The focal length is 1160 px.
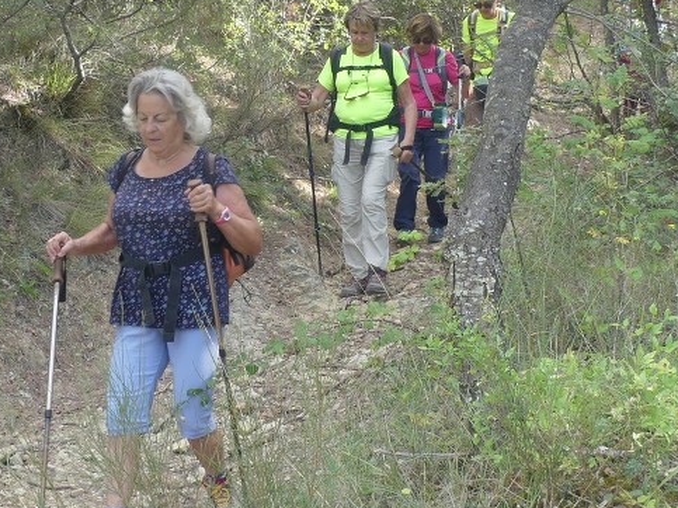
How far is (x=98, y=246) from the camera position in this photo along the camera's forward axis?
5.07m

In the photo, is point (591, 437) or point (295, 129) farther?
point (295, 129)

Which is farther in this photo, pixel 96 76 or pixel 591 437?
pixel 96 76

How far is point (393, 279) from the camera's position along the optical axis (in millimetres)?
9392

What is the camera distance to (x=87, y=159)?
391 inches

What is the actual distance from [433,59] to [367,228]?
5.00 feet

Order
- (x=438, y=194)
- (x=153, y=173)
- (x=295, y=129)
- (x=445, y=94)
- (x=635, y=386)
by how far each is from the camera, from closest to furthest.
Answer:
(x=635, y=386) < (x=153, y=173) < (x=438, y=194) < (x=445, y=94) < (x=295, y=129)

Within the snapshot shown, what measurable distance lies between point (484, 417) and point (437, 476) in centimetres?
29

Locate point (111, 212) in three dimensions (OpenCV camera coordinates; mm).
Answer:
(-970, -177, 4926)

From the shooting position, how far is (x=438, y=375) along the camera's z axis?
469 centimetres

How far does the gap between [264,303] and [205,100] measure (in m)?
2.73

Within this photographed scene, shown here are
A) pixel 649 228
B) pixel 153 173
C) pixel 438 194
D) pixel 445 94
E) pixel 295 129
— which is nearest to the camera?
pixel 153 173

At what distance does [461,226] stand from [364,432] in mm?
1010

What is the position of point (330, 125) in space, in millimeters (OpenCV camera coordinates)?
(-64, -958, 8622)

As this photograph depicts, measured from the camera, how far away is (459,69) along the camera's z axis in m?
9.44

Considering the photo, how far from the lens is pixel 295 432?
184 inches

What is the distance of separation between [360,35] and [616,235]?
10.1ft

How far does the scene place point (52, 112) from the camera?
10.0m

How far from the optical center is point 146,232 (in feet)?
15.6

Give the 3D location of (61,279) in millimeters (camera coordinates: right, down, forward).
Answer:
(-1238, 115, 5150)

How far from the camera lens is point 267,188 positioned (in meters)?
11.3

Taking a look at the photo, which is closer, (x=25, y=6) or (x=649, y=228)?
(x=649, y=228)

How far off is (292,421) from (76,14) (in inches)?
215
